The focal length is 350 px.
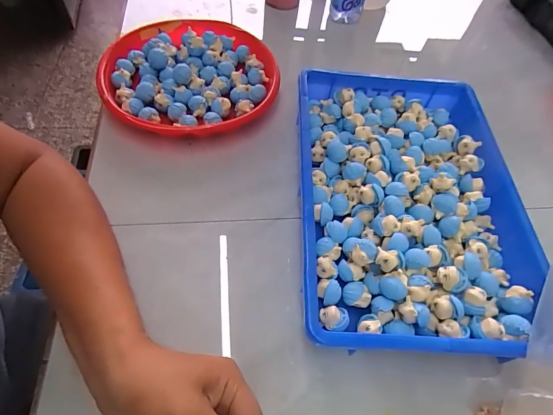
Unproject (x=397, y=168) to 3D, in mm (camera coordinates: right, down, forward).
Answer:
(146, -47, 427)

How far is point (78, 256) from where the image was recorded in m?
0.30

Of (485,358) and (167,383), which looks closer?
(167,383)

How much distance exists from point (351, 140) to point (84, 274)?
1.098 feet

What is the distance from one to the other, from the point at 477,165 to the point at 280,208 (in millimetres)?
249

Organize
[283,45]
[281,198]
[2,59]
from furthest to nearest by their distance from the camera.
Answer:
[2,59] > [283,45] > [281,198]

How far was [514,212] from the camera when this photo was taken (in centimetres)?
40.2

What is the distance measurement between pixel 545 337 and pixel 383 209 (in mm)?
181

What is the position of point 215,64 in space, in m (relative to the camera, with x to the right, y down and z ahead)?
(-0.091, -0.214, 0.526)

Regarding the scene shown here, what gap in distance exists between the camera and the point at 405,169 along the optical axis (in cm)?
42.5

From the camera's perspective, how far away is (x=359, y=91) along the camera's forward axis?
1.640ft

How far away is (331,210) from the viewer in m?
0.41

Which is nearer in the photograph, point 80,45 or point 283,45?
point 283,45

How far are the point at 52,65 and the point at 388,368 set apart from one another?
1828 millimetres

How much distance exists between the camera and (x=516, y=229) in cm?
40.0

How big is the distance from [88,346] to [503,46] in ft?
2.54

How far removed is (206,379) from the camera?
10.00 inches

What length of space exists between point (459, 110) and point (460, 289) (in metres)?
0.28

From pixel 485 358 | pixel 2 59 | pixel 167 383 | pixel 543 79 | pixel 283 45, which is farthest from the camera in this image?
pixel 2 59

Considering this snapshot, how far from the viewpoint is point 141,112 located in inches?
18.30

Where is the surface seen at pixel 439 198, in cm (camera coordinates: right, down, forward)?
(18.6, -1.0, 40.2)

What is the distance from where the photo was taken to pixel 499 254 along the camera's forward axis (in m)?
0.39

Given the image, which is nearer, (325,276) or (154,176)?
(325,276)
